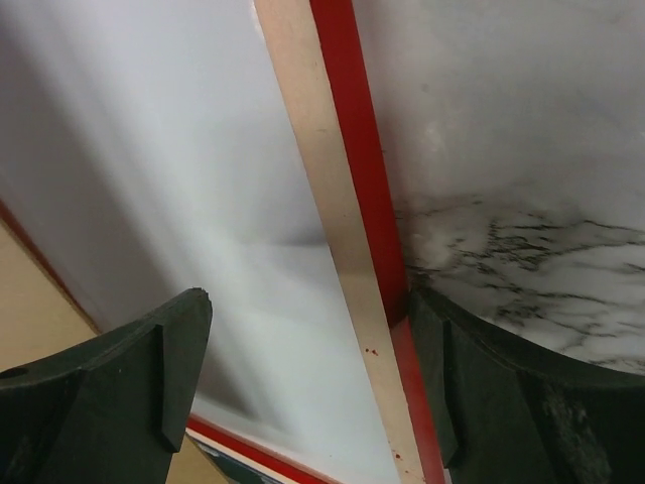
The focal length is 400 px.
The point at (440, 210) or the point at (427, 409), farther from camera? The point at (427, 409).
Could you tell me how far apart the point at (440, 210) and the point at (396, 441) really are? Approx. 119 mm.
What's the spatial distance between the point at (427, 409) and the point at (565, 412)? Approx. 131 mm.
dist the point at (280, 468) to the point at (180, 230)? Approx. 230 mm.
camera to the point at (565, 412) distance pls Approx. 53 mm.
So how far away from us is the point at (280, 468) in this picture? Approx. 327 mm.
